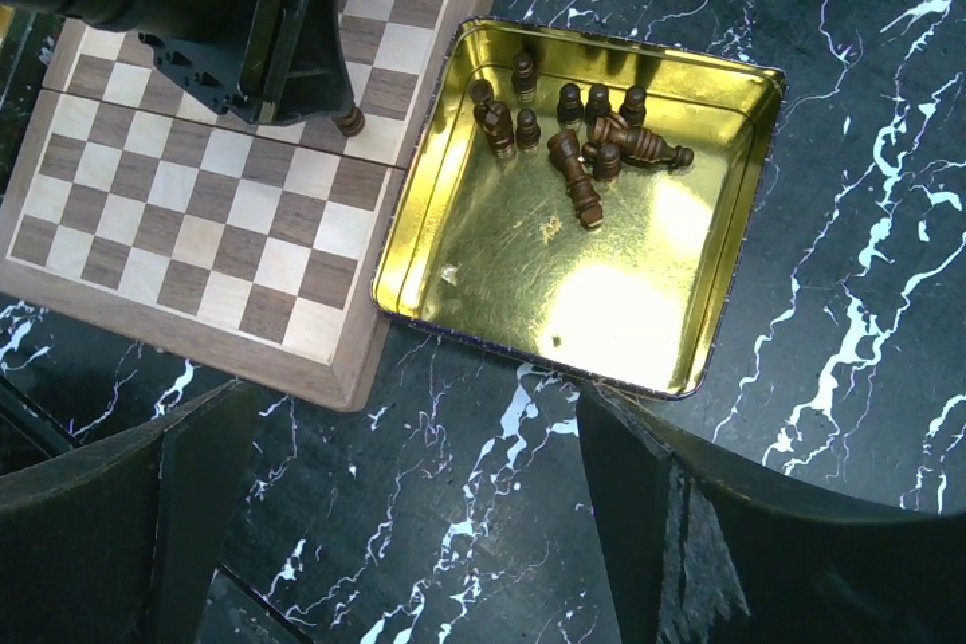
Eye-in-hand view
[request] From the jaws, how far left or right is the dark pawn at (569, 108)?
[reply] right by 82 mm
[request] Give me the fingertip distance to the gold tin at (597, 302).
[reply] roughly 205 mm
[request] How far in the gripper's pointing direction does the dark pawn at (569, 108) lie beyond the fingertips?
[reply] roughly 222 mm
